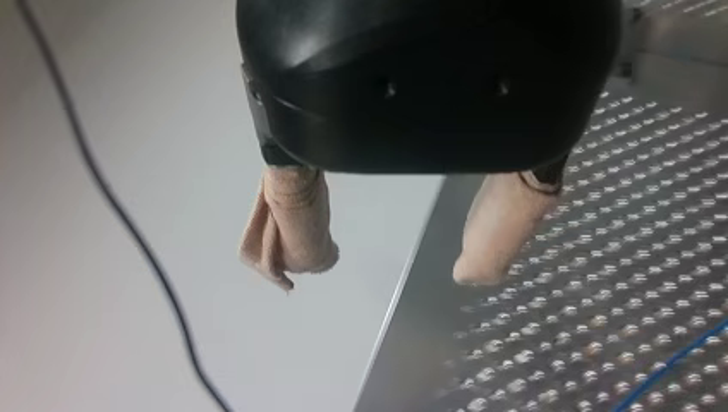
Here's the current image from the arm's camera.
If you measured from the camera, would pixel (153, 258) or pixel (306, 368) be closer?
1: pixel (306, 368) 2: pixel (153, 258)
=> 1: pixel (306, 368)
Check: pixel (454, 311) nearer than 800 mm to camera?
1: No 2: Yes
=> 2: Yes
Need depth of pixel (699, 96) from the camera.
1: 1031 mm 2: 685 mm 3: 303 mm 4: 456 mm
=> 4: 456 mm
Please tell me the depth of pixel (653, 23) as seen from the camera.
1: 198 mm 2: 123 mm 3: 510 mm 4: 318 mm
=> 3: 510 mm
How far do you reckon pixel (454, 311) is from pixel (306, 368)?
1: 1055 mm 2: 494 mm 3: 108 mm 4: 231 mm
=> 3: 108 mm
